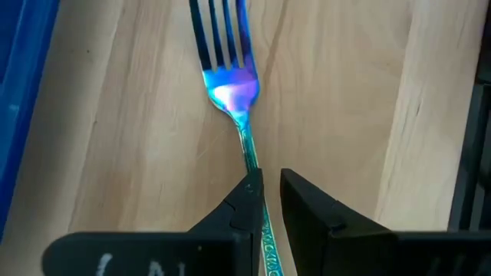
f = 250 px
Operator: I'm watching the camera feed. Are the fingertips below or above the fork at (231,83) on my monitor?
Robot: Below.
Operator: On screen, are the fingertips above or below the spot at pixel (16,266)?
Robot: Above.
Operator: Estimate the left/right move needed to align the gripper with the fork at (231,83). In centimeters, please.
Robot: Left 2 centimeters.
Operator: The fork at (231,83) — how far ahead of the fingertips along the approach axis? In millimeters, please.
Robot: 20 millimeters.
